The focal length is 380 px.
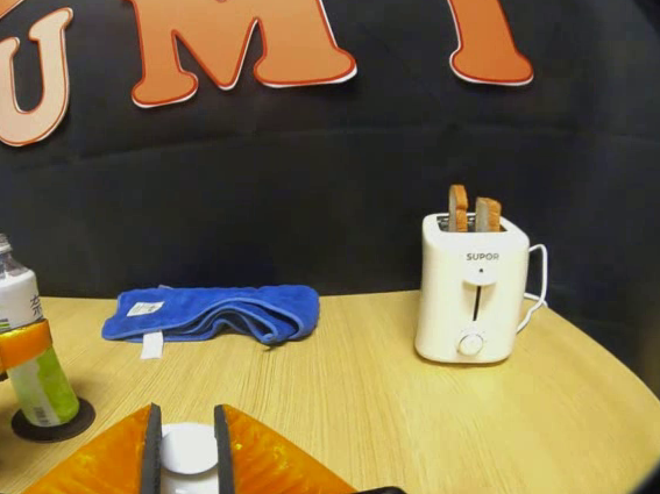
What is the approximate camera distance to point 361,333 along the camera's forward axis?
466 mm

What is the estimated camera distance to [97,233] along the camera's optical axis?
0.54 m

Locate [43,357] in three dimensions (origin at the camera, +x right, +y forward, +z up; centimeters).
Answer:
(-21.8, 21.8, -10.6)

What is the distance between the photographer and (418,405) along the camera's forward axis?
1.009 feet

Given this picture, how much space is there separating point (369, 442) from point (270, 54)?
0.53 metres

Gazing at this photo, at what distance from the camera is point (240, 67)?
1.513 feet

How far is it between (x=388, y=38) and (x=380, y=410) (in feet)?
1.64

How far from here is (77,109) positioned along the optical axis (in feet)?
1.56

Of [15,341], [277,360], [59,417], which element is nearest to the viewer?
[15,341]

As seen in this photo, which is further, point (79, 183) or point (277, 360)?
point (79, 183)

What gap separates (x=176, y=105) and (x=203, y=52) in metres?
0.10

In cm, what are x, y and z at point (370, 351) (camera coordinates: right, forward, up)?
(5.4, 41.5, -13.3)

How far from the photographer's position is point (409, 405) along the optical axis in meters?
0.31

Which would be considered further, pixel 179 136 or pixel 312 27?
pixel 179 136

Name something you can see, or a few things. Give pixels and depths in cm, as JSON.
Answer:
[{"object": "folded blue cloth", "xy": [212, 312], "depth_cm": 45.3}, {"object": "cream toaster", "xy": [474, 294], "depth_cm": 33.5}, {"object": "wooden table", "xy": [424, 445], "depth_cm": 25.1}, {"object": "bottle", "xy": [20, 335], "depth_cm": 19.1}, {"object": "white teacup lid", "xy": [189, 469], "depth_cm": 9.8}, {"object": "coaster", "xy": [71, 427], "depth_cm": 23.8}]

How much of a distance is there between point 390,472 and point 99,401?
29.0 cm

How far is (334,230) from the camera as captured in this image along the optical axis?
537 mm

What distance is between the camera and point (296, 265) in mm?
555
